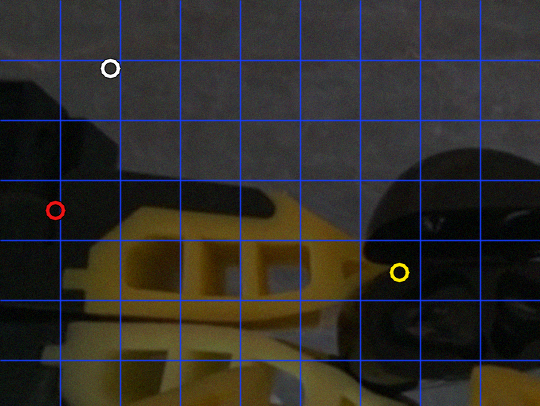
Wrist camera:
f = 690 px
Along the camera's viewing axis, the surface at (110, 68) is 50.5cm out.
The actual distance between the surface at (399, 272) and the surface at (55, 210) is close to 6.3cm.
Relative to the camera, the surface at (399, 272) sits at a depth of 12.9cm.
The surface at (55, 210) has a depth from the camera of 13.0cm.
